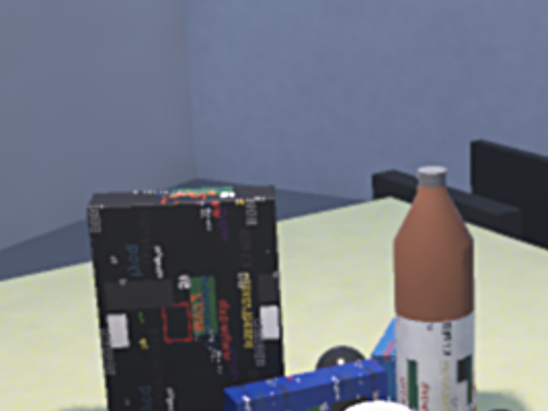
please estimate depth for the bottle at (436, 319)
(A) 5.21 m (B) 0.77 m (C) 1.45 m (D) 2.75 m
C
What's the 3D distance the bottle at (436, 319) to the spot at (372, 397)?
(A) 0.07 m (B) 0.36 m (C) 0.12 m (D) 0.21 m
C
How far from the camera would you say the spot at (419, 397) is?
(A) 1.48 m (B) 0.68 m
A
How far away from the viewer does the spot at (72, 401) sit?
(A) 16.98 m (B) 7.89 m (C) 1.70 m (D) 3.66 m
C
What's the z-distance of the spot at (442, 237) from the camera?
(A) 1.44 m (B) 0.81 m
A
